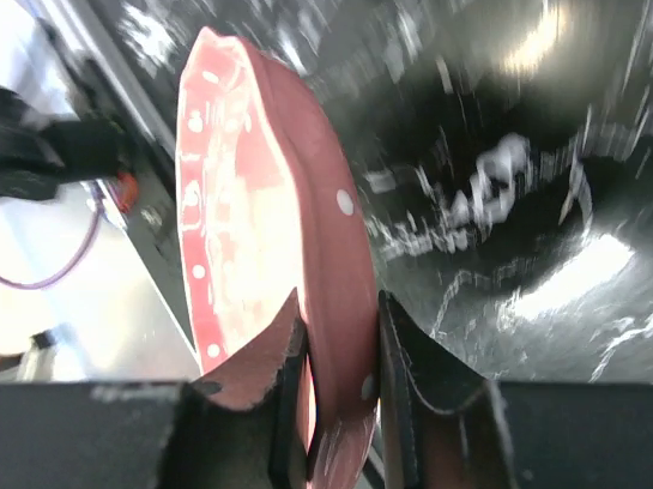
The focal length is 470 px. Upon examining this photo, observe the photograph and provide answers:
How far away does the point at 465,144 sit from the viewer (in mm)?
244

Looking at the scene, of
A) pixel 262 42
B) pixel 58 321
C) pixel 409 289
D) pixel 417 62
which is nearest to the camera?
pixel 417 62

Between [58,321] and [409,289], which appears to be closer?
[409,289]

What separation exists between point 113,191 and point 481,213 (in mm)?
396

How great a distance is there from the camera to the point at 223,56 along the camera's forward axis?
175 mm

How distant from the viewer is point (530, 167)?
22.4 cm

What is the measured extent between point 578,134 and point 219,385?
19.8 centimetres

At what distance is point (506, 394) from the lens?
0.04m

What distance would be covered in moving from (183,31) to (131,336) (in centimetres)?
35.9

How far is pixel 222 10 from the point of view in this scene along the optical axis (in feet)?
1.12

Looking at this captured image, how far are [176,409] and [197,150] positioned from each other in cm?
21.1

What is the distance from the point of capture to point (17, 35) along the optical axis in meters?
0.59

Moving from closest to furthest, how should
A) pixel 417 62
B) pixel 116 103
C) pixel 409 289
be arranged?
pixel 417 62 < pixel 409 289 < pixel 116 103

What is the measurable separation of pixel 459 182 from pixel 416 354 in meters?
0.18

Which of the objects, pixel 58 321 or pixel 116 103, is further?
pixel 58 321

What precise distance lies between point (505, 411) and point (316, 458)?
0.273 ft

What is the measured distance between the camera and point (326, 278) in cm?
11.3

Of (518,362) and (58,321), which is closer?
(518,362)

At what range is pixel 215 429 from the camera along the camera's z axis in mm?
46

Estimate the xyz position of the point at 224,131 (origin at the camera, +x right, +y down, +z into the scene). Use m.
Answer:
(-0.047, -0.053, 0.221)

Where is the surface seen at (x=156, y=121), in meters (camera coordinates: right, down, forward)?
(-0.154, -0.112, 0.433)

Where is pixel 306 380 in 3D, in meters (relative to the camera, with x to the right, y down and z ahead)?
(-0.005, 0.033, 0.115)

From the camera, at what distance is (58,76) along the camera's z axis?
0.54 meters
